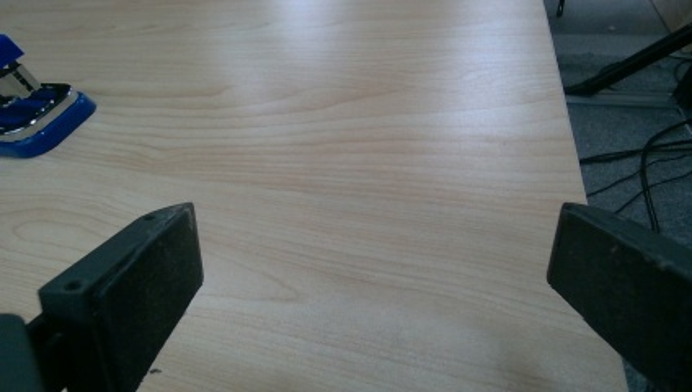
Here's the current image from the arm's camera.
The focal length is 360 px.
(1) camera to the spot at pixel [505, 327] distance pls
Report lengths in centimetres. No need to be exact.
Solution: Around 11 centimetres.
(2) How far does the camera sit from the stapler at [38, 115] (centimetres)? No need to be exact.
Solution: Around 21 centimetres.
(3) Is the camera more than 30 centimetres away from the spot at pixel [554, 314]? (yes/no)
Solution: No.
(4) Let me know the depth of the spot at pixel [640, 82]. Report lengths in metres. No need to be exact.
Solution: Around 1.28 metres.
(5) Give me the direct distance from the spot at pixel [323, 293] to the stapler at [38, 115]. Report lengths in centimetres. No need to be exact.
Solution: Around 21 centimetres.
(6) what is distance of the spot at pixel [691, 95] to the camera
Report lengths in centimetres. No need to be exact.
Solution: Around 116 centimetres.
